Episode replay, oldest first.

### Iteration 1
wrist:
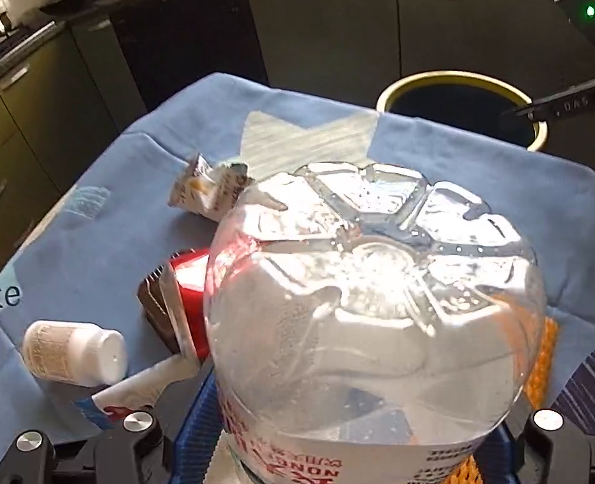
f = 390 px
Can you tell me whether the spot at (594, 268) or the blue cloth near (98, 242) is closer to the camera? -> The spot at (594, 268).
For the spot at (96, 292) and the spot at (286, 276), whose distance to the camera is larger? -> The spot at (96, 292).
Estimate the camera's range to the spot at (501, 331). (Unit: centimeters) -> 6.9 cm.

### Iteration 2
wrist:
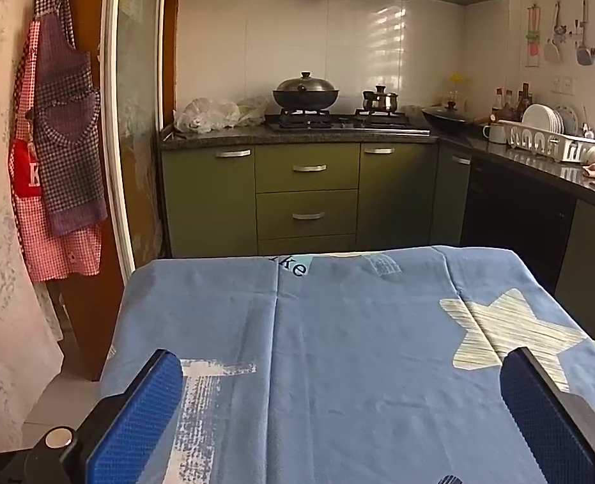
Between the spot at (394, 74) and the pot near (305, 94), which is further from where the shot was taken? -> The spot at (394, 74).
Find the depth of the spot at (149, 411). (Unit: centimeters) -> 9.7 cm.
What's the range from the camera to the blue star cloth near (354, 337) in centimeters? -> 45.7 cm.
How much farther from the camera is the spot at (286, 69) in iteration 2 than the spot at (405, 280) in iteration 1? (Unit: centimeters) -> 190.0 cm.
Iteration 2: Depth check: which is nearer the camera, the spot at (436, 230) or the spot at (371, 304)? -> The spot at (371, 304).
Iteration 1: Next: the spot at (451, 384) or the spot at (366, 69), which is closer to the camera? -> The spot at (451, 384).
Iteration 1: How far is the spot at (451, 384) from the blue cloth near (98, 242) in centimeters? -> 37.1 cm.
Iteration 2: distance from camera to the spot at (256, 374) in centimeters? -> 39.8 cm.
